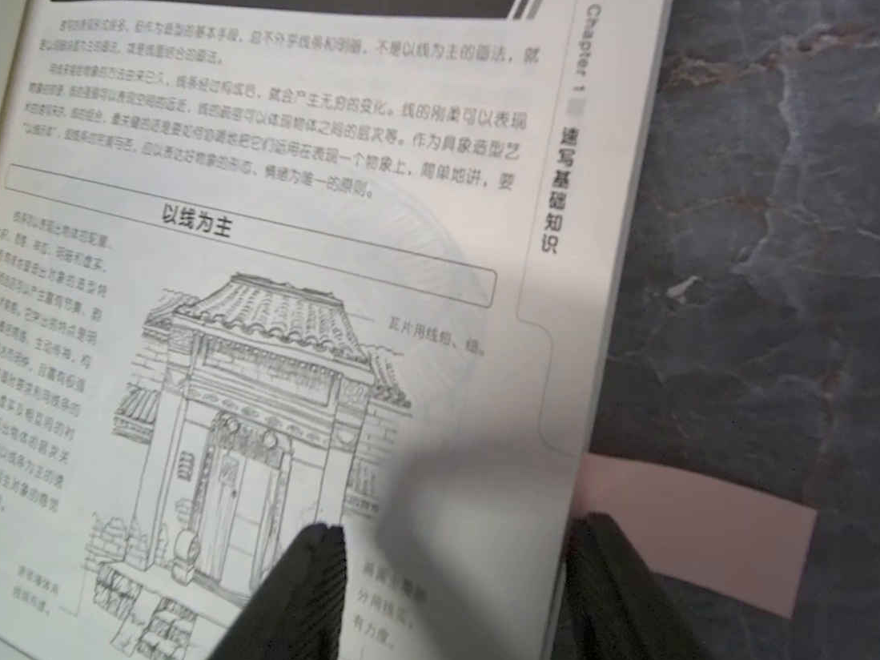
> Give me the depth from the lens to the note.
Around 0.102 metres
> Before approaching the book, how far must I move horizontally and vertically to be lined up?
Left: 0.041 metres, then up: 0.050 metres
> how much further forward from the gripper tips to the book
Around 0.057 metres
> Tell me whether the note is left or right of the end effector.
Right
